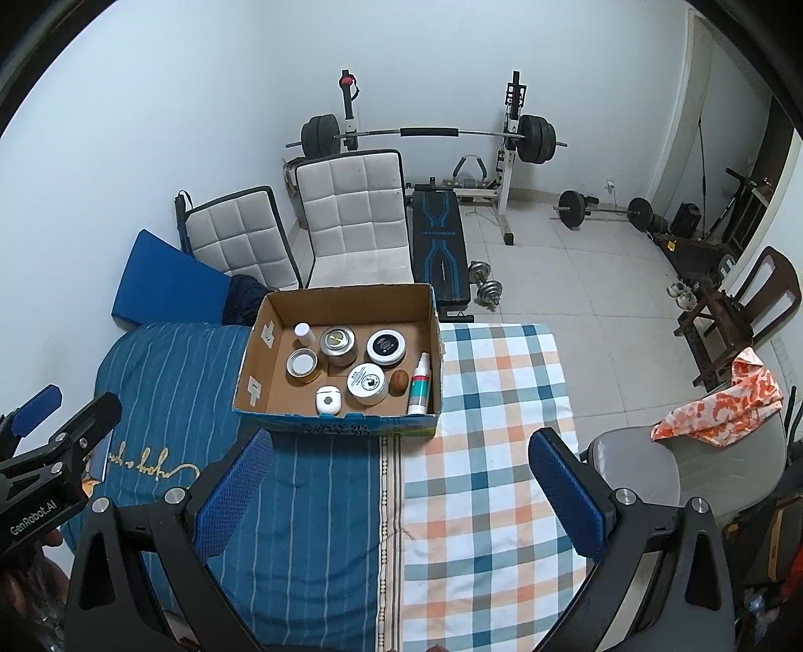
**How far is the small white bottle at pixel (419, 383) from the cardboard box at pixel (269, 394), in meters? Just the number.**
0.292

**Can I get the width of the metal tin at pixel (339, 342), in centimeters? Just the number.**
6.7

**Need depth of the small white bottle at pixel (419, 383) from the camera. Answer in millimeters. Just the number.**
522

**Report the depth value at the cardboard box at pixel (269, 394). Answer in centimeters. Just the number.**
55.9

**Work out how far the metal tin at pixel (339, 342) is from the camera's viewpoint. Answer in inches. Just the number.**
22.0

